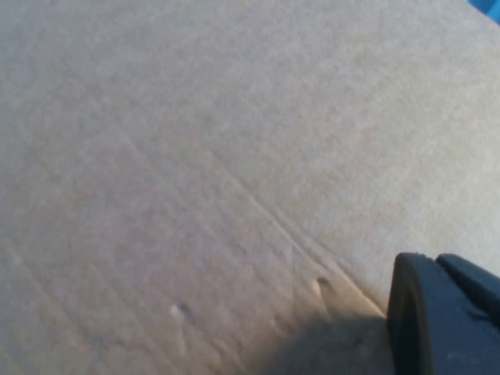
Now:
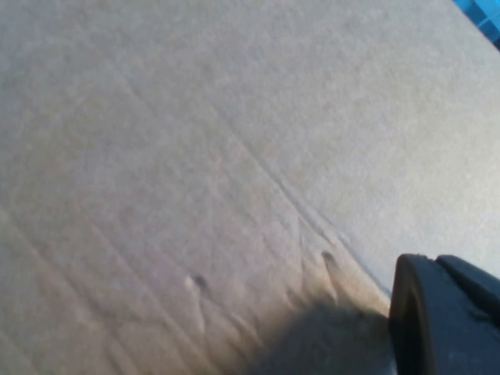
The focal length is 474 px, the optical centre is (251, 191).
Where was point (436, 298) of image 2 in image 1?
on the gripper
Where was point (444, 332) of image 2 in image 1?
on the gripper
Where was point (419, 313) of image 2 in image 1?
on the gripper
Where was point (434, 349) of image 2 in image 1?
on the gripper
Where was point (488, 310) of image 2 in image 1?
on the gripper
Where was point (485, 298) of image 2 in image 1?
on the gripper
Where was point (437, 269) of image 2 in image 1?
on the gripper
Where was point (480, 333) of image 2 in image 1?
on the gripper
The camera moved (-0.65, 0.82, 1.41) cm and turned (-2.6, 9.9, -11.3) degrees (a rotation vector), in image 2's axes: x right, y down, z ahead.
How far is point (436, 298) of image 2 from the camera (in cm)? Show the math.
In image 1: it moves with the camera, so can't triangulate
Estimated depth ≈ 9.3 cm
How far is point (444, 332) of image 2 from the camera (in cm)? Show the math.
In image 1: it moves with the camera, so can't triangulate
Estimated depth ≈ 8.1 cm
